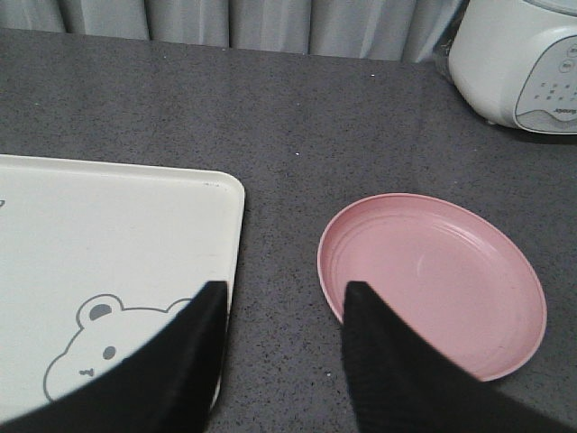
camera depth of the surface at 500,262 - 0.421 m
the surface at 28,360 distance to camera - 0.335 m
the surface at 137,105 camera distance - 0.587 m
range to the surface at 355,141 - 0.571 m
depth order the surface at 364,419 vs the surface at 404,176 - farther - The surface at 404,176
